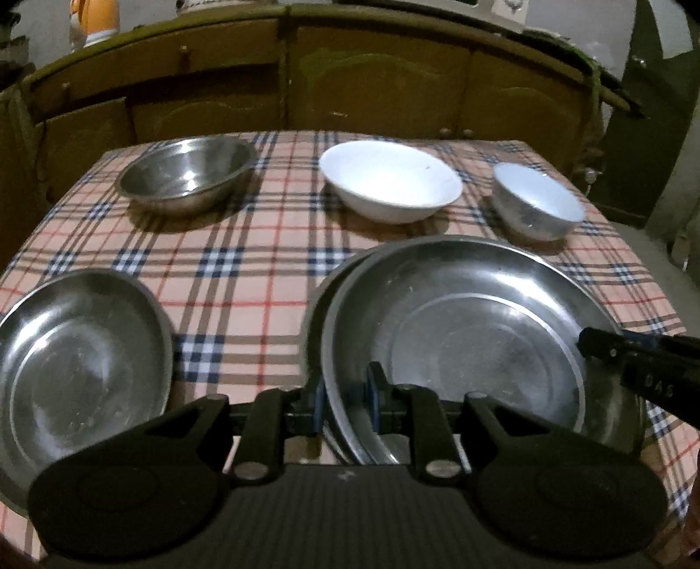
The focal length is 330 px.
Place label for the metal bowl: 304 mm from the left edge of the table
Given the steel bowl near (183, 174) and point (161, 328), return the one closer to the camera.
Point (161, 328)
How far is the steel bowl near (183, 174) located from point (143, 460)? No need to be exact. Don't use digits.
Thirty-eight centimetres
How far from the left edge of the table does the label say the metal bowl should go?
304 mm
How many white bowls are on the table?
Two
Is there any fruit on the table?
No
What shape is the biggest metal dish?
Round
